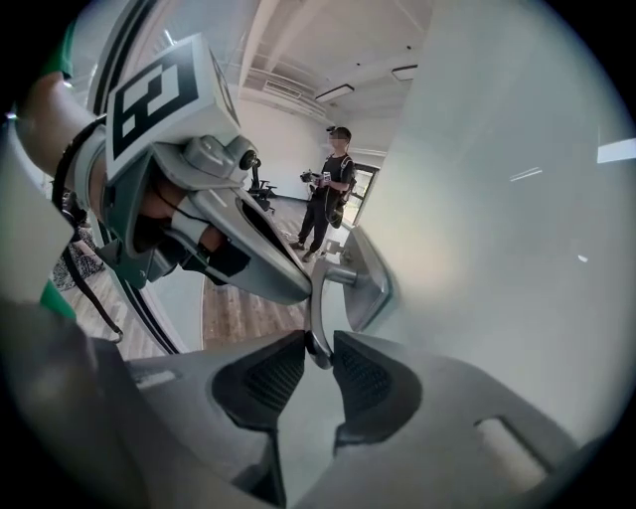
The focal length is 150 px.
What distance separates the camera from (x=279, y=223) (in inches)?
108.86

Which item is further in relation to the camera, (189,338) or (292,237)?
(292,237)

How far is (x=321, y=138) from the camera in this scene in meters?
3.67

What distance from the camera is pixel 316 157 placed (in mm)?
3940

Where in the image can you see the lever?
(316, 298)

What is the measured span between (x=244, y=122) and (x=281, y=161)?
134.2 centimetres

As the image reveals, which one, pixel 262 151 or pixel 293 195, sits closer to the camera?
pixel 262 151

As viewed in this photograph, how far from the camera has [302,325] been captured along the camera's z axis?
3.994 ft

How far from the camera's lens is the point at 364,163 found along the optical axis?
3.32 m

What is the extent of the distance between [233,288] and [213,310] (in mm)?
288

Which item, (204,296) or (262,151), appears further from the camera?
(262,151)

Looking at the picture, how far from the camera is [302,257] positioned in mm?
2256

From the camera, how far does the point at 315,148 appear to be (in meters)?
3.78

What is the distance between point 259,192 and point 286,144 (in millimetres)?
2147

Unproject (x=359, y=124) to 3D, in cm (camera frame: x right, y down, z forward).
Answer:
(100.1, -327.5, 303.8)

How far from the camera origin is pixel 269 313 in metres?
1.21

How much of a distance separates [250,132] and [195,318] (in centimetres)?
390.1

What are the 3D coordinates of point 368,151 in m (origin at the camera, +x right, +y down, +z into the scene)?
(1.093, -2.310, 2.911)
